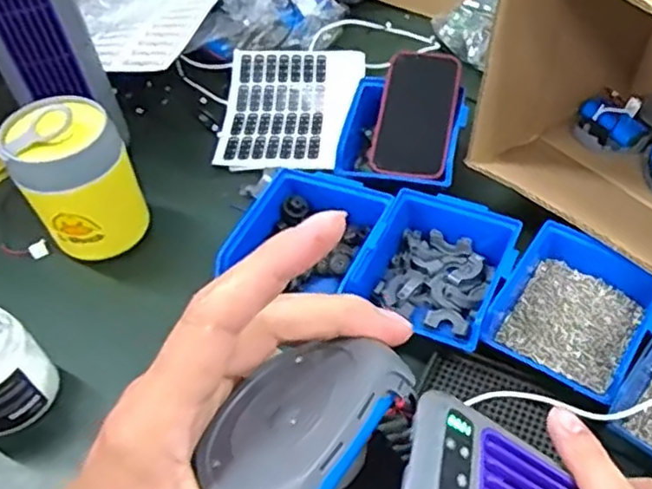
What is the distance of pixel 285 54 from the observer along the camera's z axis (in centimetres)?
85.5

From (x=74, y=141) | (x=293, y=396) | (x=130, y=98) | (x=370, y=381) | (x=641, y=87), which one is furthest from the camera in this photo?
(x=130, y=98)

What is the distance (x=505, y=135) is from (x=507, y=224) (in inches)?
4.39

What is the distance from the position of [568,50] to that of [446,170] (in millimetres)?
173

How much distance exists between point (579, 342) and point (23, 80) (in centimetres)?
56.3

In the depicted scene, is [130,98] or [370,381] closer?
[370,381]

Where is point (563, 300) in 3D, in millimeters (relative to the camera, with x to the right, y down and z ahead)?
(208, 49, 564)

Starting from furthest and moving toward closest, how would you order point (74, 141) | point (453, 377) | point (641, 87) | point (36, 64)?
point (641, 87), point (36, 64), point (74, 141), point (453, 377)

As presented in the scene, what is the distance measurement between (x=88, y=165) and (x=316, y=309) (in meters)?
0.428

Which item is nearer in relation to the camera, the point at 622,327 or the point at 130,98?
the point at 622,327

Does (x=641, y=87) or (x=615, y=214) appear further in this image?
(x=641, y=87)

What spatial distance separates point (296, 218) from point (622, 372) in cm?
32.8

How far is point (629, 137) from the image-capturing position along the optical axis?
666 millimetres

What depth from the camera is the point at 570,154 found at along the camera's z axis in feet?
2.150

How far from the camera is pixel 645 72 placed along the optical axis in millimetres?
747

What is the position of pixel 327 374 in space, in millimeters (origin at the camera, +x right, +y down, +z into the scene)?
(1, 47, 242)

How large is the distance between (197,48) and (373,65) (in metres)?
0.215

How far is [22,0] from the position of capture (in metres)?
0.640

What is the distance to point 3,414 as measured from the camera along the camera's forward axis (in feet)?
1.804

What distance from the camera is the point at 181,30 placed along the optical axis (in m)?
0.798

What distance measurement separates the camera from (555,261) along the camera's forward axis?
0.588 m

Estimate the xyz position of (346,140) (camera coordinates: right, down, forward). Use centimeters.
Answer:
(2.3, -10.7, 70.0)

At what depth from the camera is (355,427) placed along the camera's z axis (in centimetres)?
21.3
